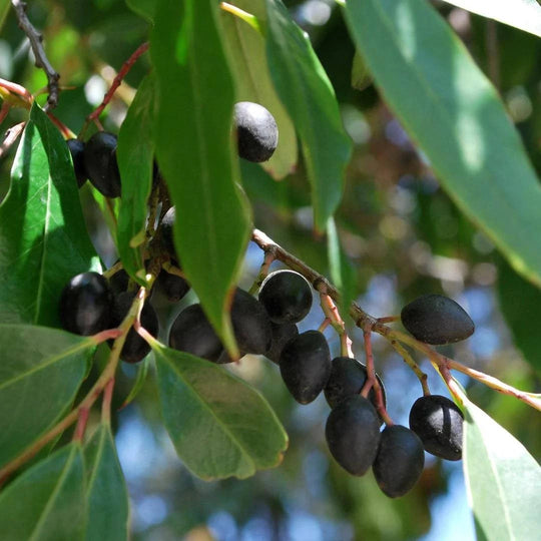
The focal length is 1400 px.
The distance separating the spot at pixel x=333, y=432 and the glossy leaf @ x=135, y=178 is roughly 5.9 cm.
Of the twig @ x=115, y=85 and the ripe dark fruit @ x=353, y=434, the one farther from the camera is the twig.
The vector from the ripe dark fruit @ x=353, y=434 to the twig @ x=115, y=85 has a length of 10.0 cm.
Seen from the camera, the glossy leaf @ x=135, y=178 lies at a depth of 25.8 cm.
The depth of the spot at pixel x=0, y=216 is 27.0 cm.
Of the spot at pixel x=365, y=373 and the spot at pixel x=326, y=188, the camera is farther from the spot at pixel x=365, y=373.
